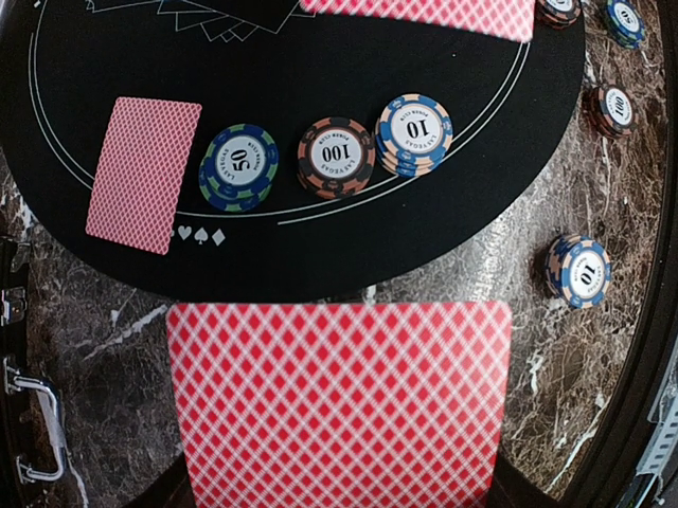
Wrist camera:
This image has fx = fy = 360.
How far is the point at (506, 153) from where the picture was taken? Roughly 19.2 centimetres.
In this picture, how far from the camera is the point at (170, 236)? I'd estimate 18.9 centimetres.
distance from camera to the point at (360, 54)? Estimated at 19.1 centimetres.
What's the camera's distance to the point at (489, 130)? Roughly 19.2 centimetres.
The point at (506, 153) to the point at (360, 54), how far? Best guess: 10.4 centimetres.
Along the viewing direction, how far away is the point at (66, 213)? Looks like 20.1 centimetres.
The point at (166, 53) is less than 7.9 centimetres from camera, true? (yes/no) no
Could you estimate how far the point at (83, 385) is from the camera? That's 21.1 centimetres.
